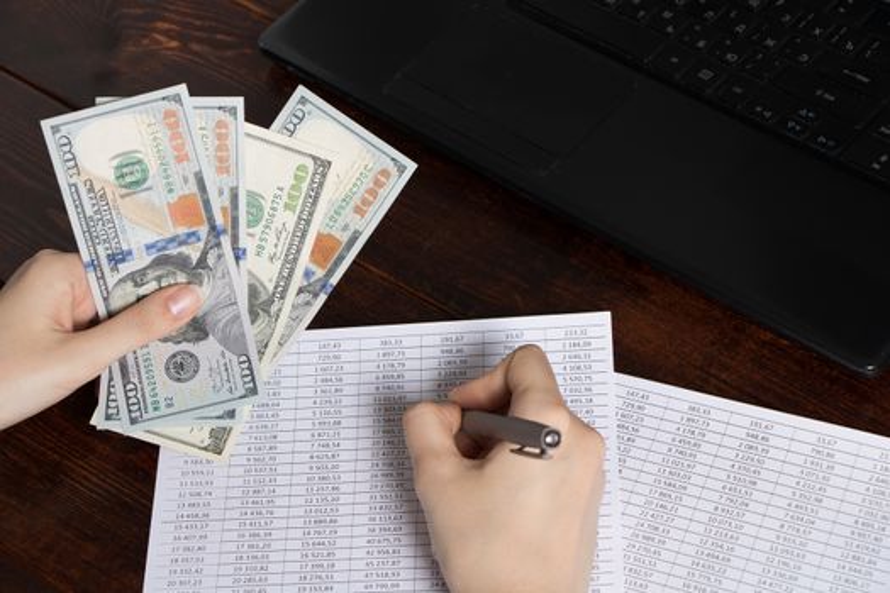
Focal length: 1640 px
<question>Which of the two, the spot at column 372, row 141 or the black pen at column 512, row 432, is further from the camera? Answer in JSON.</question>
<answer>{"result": "spot at column 372, row 141"}</answer>
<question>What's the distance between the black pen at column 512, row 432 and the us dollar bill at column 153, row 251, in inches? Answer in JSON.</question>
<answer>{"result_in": 8.7}</answer>
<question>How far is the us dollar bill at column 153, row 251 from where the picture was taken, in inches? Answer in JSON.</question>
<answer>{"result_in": 32.2}</answer>
